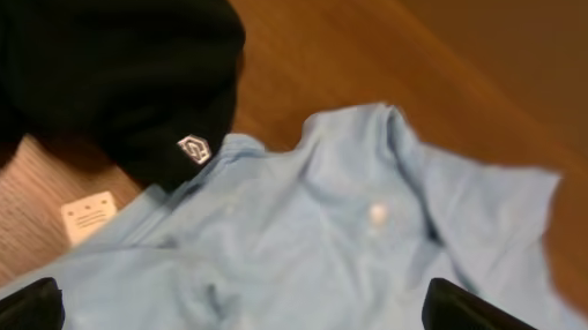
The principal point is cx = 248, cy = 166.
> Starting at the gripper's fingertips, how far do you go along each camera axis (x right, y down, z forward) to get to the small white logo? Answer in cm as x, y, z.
(-3.0, -4.7, 12.5)
